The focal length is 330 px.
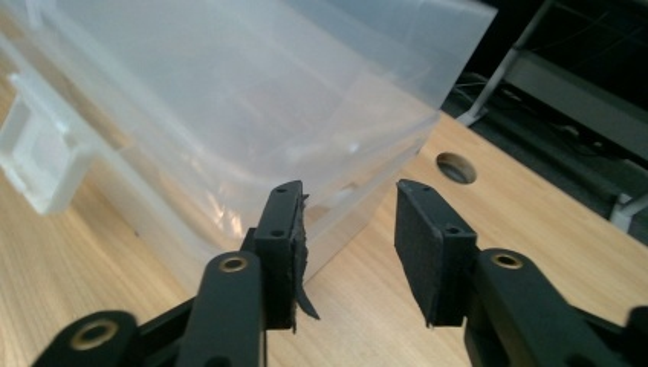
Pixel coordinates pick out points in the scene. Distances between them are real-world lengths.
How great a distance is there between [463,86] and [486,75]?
17.9 cm

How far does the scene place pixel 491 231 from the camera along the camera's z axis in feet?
1.070

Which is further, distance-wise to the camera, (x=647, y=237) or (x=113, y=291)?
(x=647, y=237)

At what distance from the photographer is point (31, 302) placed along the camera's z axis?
0.206m

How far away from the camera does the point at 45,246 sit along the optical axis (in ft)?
0.748

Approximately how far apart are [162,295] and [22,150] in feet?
0.410

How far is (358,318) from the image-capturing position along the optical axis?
24.2cm

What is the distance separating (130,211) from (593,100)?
64.97 inches

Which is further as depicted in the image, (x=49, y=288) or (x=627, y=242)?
(x=627, y=242)

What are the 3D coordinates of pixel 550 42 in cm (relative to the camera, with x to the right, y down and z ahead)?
(101.8, -63.2, 147.4)

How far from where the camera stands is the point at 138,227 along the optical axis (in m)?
0.243

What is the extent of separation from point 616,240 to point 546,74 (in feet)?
4.233

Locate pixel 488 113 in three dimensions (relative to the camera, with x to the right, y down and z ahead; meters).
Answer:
(0.859, -0.362, 1.724)

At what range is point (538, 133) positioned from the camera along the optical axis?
5.569 feet

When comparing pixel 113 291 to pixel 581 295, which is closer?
pixel 113 291

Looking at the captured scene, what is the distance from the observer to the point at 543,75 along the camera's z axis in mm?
1381

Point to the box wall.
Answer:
(231,100)

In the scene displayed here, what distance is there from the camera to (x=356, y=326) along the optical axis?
0.780 feet
